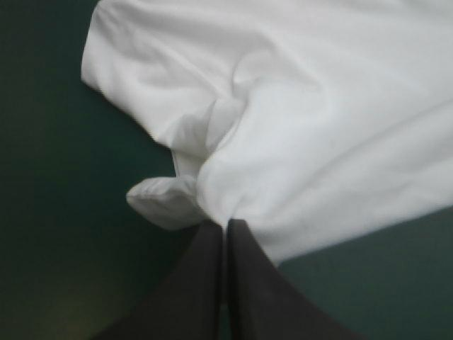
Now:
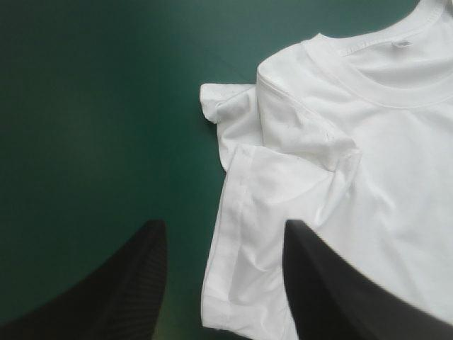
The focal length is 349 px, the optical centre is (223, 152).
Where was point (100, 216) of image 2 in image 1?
[30, 302]
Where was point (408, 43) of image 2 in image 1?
out of view
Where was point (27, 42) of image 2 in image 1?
out of view
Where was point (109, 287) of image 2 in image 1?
on the gripper
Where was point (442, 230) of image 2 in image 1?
out of view
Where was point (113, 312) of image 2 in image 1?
on the gripper
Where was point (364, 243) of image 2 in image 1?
out of view
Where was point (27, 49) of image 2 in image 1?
out of view
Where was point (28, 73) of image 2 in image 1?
out of view
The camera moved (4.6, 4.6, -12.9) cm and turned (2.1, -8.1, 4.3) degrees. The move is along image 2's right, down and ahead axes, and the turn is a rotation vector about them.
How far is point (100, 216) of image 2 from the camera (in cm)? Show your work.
Same point in image 1: (30, 302)
Lens distortion: small
Without the rotation = (30, 302) rotated by (-2.1, 8.1, -4.3) degrees = (99, 319)
Shift in y = 319 − 216 = 103 px
Pixels from centre = 319 − 152 = 167 px
Depth = (focal length × move down − pixels from centre × move ahead) ÷ shift = (349 × 4.6 − 167 × (-12.9)) ÷ 103 = (1605.4 − (-2154.3)) ÷ 103 = 3759.7 ÷ 103 = 36.5 cm
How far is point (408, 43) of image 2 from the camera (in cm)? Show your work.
Same point in image 1: out of view, so can't triangulate
Depth by eye ≈ 35.6 cm
